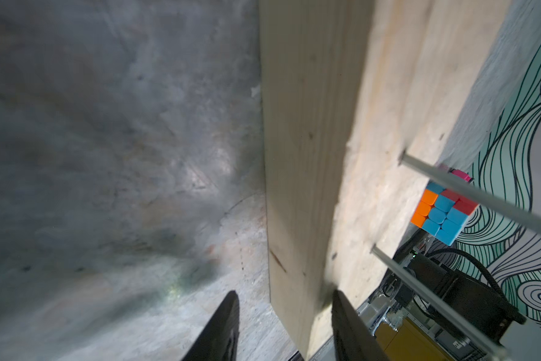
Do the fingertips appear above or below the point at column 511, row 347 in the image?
above

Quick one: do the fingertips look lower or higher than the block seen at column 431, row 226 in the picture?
lower

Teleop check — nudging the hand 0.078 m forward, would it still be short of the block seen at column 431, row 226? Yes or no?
yes

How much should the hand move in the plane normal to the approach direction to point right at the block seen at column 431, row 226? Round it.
right by 20 cm, then down by 9 cm

